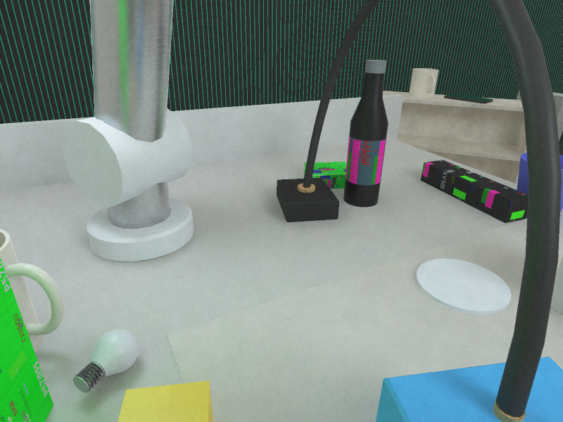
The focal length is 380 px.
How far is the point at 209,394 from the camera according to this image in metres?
0.255

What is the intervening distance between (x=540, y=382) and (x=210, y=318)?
287mm

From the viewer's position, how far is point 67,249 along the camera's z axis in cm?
51.8

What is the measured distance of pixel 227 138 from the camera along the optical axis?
0.841 m

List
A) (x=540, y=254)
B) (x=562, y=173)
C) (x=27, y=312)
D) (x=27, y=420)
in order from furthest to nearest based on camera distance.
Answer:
(x=562, y=173), (x=27, y=312), (x=27, y=420), (x=540, y=254)

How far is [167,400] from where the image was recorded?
0.248 meters

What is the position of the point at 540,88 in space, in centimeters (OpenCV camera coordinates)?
(12.2, -5.7, 18.0)

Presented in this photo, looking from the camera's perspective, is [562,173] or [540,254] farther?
[562,173]

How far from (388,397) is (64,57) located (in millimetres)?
2554

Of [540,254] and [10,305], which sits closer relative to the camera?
[540,254]

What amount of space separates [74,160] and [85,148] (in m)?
0.032

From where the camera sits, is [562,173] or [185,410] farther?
[562,173]

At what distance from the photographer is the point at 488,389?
209mm

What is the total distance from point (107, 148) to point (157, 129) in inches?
2.52

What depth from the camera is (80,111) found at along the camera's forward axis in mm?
2324

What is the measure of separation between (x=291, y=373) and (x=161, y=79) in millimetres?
339

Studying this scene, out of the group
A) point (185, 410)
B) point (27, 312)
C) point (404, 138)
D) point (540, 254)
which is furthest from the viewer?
point (404, 138)

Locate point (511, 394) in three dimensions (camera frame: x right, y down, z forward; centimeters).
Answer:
(11.3, 9.0, 18.7)

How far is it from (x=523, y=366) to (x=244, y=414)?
205 mm

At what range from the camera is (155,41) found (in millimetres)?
400

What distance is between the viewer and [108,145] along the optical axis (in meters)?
0.421

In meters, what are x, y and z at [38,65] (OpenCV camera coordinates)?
(-1.366, -0.816, 2.152)

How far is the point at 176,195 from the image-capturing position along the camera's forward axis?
68.8cm
